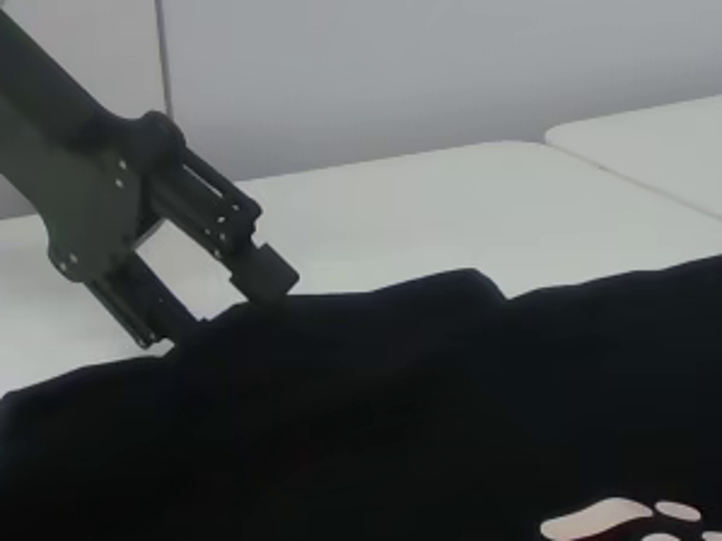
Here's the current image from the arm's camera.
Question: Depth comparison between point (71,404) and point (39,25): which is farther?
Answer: point (39,25)

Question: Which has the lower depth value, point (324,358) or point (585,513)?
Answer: point (585,513)

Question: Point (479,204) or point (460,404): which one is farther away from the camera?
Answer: point (479,204)

